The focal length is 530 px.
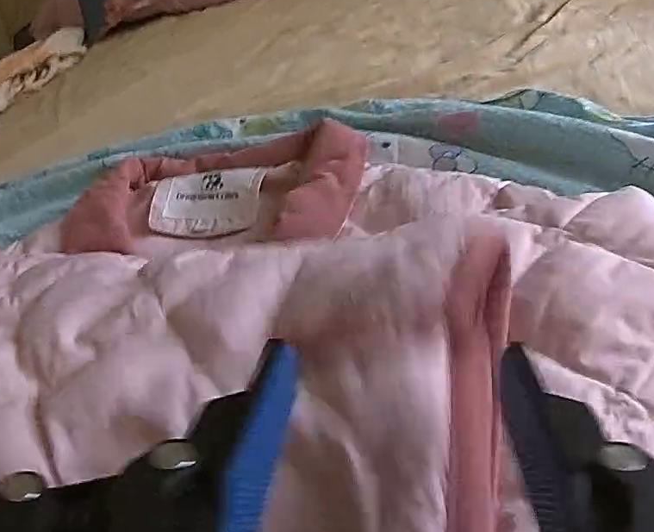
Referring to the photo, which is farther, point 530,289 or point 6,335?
point 6,335

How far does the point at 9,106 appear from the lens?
93.0 cm

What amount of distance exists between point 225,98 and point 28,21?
237.1cm

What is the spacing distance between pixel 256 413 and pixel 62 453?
0.14m

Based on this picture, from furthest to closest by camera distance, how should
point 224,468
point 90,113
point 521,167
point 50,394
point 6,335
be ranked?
point 90,113 → point 521,167 → point 6,335 → point 50,394 → point 224,468

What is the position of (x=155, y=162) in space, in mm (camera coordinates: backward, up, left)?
(-435, 86, 150)

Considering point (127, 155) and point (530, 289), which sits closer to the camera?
point (530, 289)

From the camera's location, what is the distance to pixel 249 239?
34.2 cm

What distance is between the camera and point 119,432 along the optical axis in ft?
0.62

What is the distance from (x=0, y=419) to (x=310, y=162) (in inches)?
9.75

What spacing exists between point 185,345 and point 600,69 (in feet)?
1.55

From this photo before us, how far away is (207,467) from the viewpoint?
0.08m

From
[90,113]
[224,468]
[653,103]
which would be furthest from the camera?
[90,113]

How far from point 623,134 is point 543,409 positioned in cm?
31.2

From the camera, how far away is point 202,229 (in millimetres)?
362

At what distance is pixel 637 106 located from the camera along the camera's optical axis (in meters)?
0.39

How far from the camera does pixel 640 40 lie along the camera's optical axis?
48.7 centimetres

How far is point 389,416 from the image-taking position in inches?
6.67

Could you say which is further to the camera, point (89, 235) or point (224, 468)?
point (89, 235)

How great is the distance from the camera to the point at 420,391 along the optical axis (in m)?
0.17

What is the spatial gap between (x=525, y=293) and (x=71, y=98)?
85.3cm

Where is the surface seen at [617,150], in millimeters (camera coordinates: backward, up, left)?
(-319, 78, -199)

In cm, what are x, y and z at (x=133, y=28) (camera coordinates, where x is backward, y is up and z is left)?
(-112.3, 55.5, 48.1)
